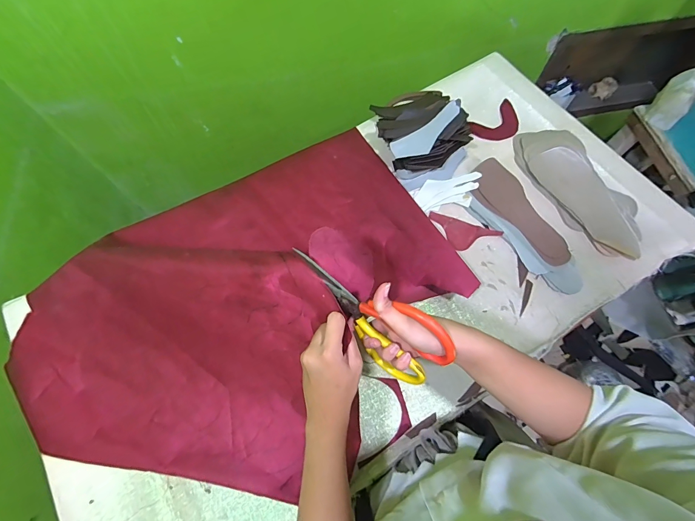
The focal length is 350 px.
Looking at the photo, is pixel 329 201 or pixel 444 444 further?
pixel 329 201

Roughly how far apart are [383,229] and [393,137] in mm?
179

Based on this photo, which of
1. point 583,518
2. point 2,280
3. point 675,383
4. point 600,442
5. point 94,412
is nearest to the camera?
point 583,518

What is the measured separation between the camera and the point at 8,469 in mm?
757

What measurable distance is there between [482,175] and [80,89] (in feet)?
3.638

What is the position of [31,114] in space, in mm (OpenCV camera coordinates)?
(-910, -421, 998)

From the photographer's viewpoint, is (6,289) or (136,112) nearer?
(6,289)

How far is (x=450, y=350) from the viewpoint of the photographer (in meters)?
0.341

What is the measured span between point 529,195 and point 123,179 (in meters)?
1.346

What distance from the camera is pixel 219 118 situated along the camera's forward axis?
113.6 centimetres

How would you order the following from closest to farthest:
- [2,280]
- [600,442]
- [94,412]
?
[600,442] < [94,412] < [2,280]

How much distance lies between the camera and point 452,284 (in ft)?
1.938

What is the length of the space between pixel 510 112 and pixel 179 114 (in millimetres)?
973

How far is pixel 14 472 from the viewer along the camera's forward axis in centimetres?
76.8

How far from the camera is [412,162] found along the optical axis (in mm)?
690

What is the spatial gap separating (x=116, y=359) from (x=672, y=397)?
169.9 cm

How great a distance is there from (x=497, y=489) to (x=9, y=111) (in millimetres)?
1325

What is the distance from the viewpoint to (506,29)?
3.303ft

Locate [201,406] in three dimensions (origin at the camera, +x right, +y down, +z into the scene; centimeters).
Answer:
(-23.8, 23.8, 56.6)

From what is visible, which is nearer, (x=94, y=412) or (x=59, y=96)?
(x=94, y=412)

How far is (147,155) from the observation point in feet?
4.028

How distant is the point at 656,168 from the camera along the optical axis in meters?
0.922

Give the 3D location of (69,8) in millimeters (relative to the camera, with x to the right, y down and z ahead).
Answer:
(-625, -568, 780)
